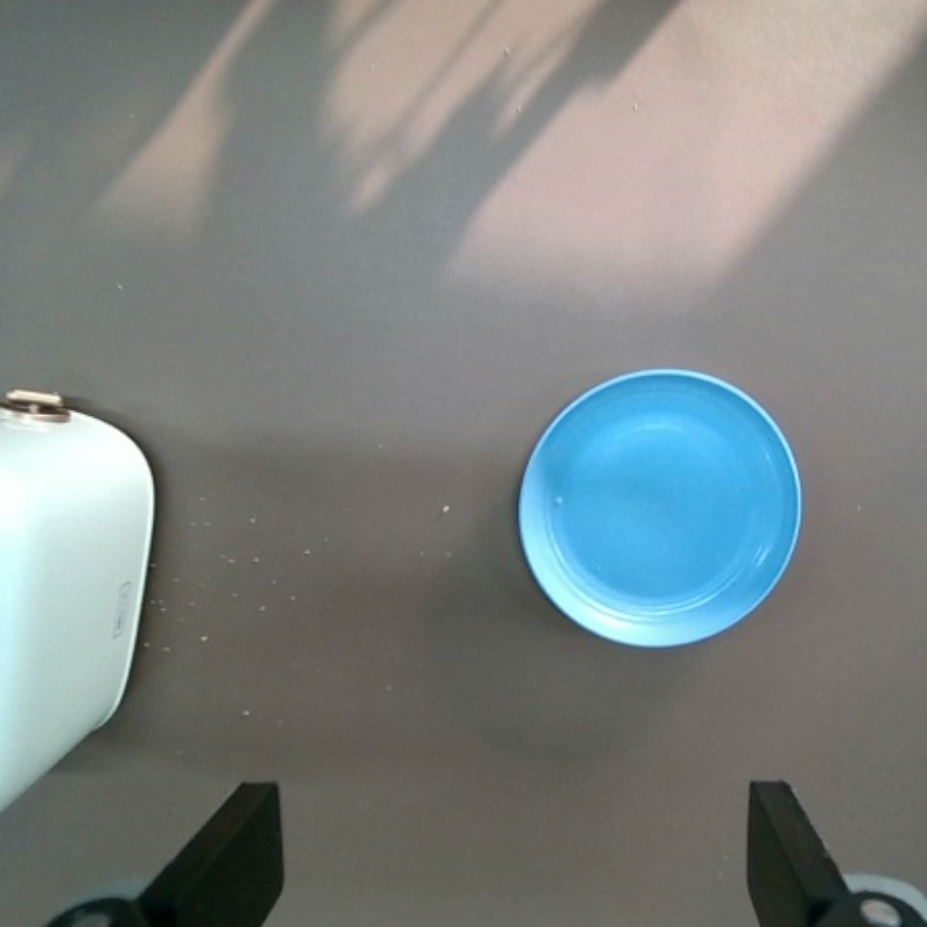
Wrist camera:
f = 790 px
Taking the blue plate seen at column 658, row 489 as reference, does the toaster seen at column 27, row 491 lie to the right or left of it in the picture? left
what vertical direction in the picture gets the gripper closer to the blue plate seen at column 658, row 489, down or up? up
